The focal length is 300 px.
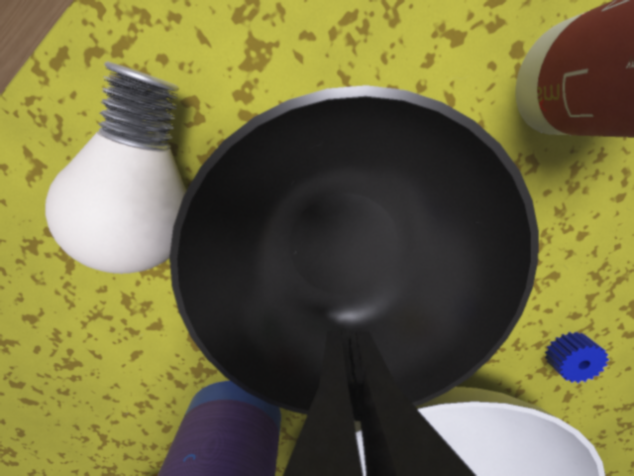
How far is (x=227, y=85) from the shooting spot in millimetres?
142

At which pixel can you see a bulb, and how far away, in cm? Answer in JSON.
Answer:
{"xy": [121, 180], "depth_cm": 11.2}

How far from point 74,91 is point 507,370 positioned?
29.8cm

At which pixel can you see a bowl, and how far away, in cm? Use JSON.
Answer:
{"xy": [354, 243], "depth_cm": 16.6}

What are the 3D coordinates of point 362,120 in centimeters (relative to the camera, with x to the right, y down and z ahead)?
(1.8, -4.7, 12.1)

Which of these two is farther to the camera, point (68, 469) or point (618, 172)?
point (68, 469)

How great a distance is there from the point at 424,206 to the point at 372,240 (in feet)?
0.10

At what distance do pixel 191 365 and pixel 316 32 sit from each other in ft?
0.68

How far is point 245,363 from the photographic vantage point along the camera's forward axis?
0.15m

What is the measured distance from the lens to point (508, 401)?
15.9cm

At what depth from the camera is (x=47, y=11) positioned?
79.7cm

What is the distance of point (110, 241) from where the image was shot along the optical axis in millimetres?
112

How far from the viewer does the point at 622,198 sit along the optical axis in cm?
16.3

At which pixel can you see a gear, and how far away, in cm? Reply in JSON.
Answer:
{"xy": [577, 357], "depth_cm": 18.4}

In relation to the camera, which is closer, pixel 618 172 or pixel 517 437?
pixel 618 172

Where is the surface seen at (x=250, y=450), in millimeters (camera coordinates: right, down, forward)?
(-37, 119, 168)

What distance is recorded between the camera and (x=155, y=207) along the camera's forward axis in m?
0.12

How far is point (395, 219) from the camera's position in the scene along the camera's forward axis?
16.1cm

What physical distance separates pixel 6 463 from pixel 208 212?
28.6cm

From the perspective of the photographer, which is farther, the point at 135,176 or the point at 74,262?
the point at 74,262
